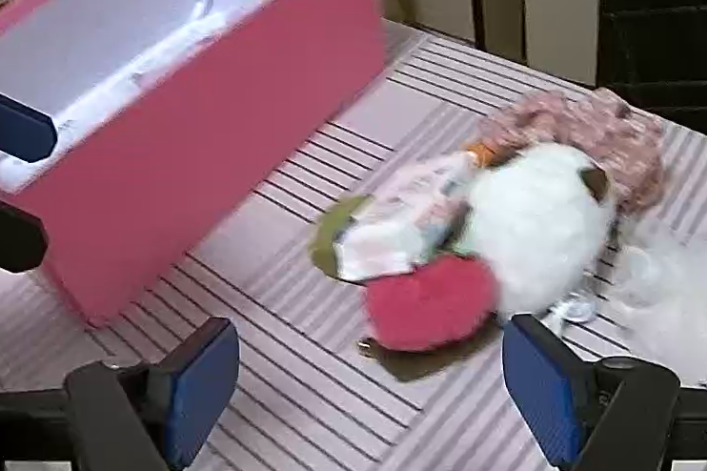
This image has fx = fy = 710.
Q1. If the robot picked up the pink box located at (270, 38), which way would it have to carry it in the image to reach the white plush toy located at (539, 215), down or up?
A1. down

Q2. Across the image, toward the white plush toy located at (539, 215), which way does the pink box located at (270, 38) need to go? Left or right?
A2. right

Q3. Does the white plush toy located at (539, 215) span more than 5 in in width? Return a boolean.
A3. false

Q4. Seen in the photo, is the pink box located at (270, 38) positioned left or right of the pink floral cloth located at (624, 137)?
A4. left

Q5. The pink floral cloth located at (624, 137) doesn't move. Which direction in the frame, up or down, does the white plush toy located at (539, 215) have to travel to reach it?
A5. up

